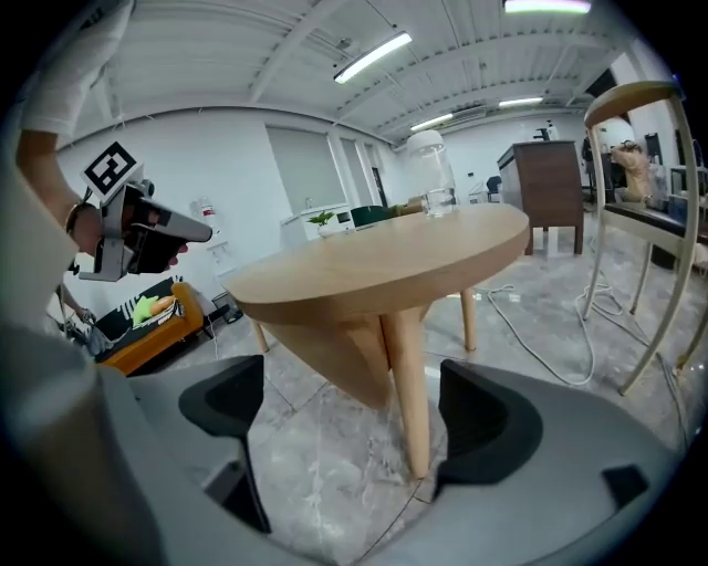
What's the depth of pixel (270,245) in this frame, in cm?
210 centimeters, roughly.
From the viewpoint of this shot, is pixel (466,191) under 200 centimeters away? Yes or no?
no
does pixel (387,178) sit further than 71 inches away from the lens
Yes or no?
yes
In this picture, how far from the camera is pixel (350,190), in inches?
Approximately 131 inches.
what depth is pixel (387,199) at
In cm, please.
That's 463 centimeters.
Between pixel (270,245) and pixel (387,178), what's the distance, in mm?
Best guess: 3996 millimeters.
